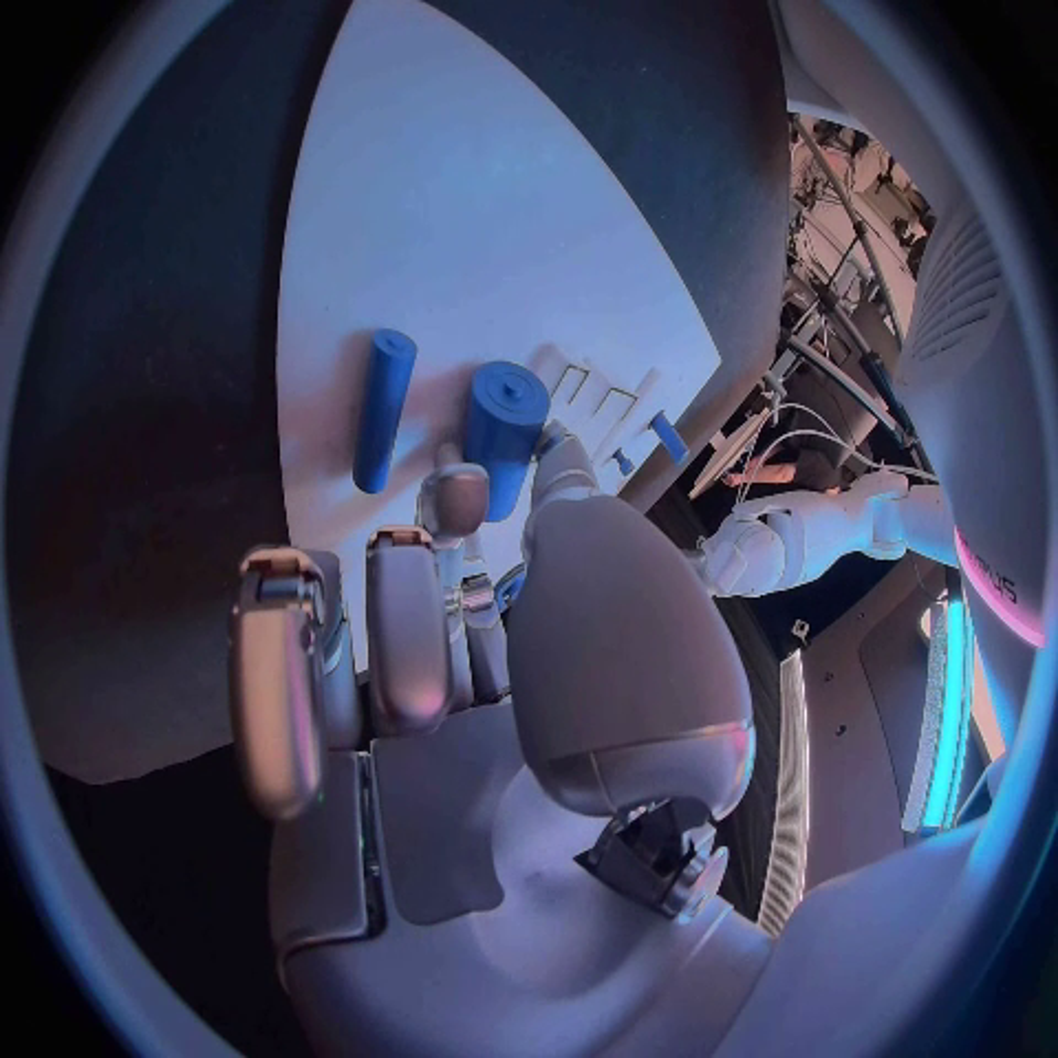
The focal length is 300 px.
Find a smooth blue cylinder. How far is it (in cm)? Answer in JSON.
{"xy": [391, 364], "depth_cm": 7.7}
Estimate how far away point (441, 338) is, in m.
0.098
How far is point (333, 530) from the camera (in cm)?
12.8
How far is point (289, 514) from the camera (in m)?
0.104
